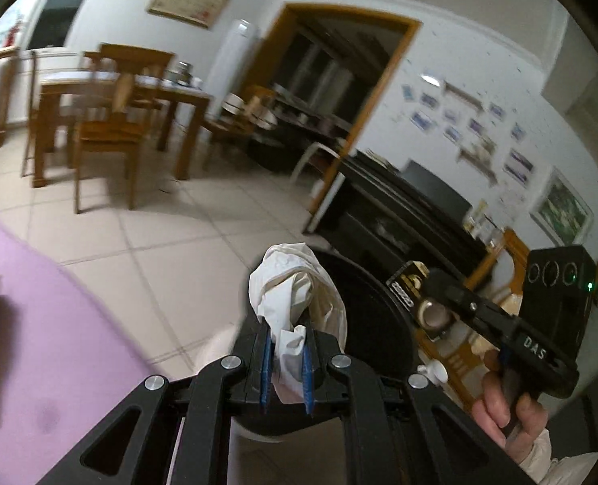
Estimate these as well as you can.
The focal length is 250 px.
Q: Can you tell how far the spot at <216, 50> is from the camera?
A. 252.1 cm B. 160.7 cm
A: A
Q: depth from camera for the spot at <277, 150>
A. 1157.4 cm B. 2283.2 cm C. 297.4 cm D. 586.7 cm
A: C
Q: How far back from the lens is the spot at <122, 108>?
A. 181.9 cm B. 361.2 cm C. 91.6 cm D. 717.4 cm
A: C
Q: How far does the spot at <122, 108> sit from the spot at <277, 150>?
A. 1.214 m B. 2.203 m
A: B
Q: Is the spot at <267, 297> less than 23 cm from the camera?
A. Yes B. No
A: A
